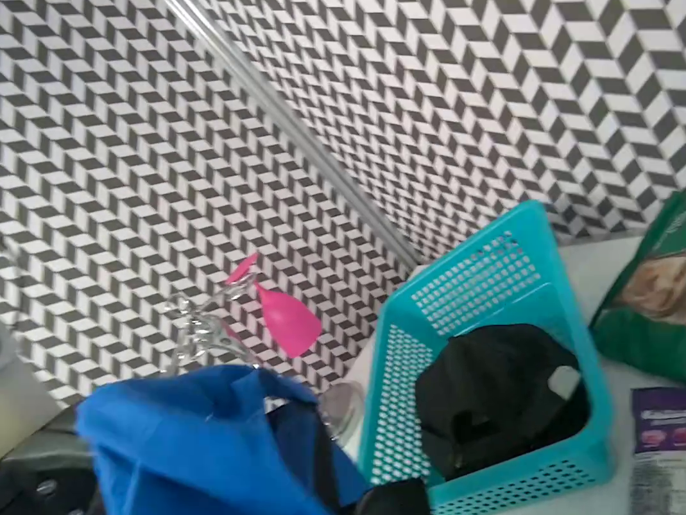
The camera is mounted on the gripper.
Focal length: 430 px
**Question:** Which is closer: the spot at (292, 31), the spot at (516, 472)? Reply in plain English.
**Answer:** the spot at (516, 472)

**Question:** Is the camera closer to the spot at (568, 79) than to the spot at (351, 253)? Write 1 for yes and 0 for no.
**Answer:** 1

**Question:** the depth at the spot at (353, 347), in inches? Reply in plain English.
**Answer:** Approximately 34.7in.

**Question:** Tell me if the spot at (8, 343) is nearer to the camera than 6in. Write 1 for yes and 0 for no.
**Answer:** 0

**Question:** Need depth of the spot at (262, 34) from the camera. (Unit: inches) Reply in plain English.
**Answer:** It's roughly 28.5in from the lens.

**Question:** distance from the spot at (568, 79) to the spot at (292, 31), in inches? Reply in plain English.
**Answer:** I'd say 15.2in.

